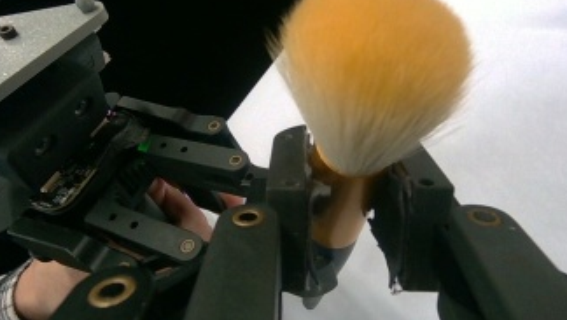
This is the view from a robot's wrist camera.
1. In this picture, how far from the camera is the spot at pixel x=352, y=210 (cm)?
9.4 cm.
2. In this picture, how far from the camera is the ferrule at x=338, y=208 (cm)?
9.3 cm.
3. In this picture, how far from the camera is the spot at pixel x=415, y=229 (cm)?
7.6 cm.
